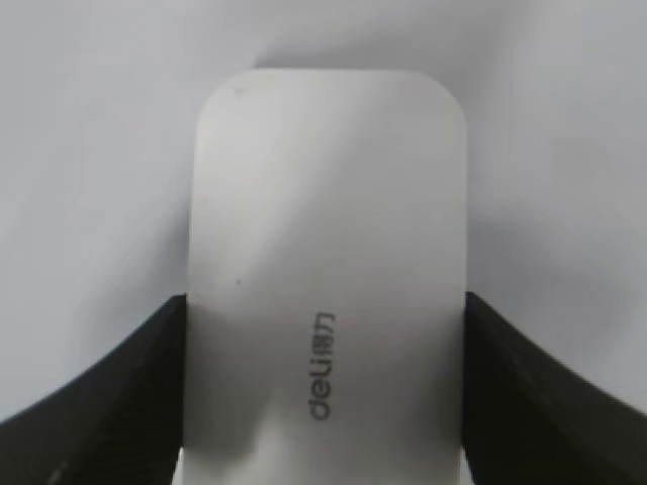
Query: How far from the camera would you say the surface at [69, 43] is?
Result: 137 millimetres.
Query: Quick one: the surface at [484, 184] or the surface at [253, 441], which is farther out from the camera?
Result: The surface at [484, 184].
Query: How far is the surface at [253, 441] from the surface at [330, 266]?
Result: 39 millimetres.
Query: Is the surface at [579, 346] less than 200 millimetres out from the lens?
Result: Yep.
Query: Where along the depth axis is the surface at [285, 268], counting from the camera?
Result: 103 millimetres.
